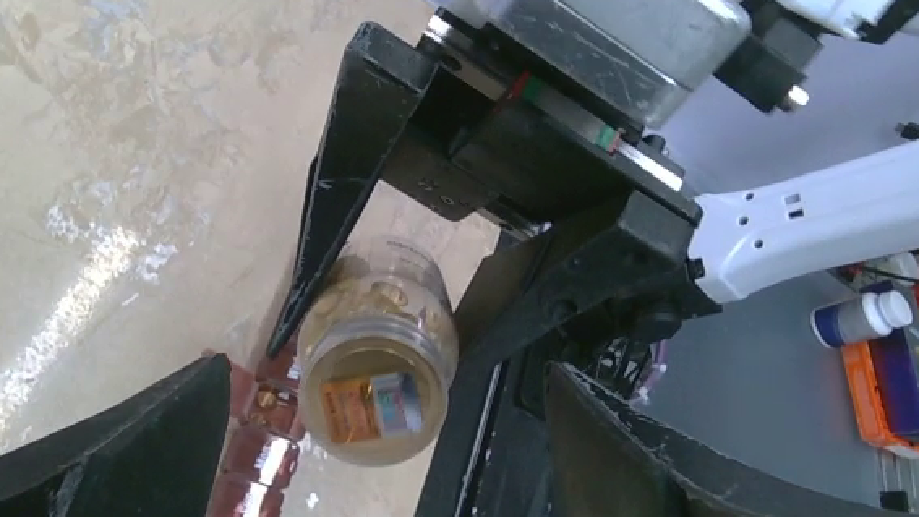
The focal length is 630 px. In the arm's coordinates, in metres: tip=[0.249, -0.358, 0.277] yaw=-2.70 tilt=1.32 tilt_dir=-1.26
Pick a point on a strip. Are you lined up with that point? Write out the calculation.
Strip: at (255, 462)
Going straight down, the gripper lands at: (345, 392)
Gap right in the picture ≈ 0.034 m, ignoring height (the point only appears left of the landing spot because of the viewpoint)
Gap up in the picture ≈ 0.011 m, ignoring height (the point only appears below the landing spot because of the viewpoint)
Picture right, in the arm's axes = (cos(yaw), sin(yaw)) = (cos(-2.70), sin(-2.70)) = (-0.904, -0.427)
Picture up, in the arm's axes = (-sin(yaw), cos(yaw)) = (0.427, -0.904)
Move = gap right · picture right + gap up · picture up = 0.034 · (-0.904, -0.427) + 0.011 · (0.427, -0.904) = (-0.026, -0.024) m
Target = tip + move = (0.249, -0.358) + (-0.026, -0.024) = (0.223, -0.382) m
Distance to move = √((-0.026)² + (-0.024)²) = 0.035 m
Lined up (within 0.02 m)? 0.035 ≥ 0.02, so no
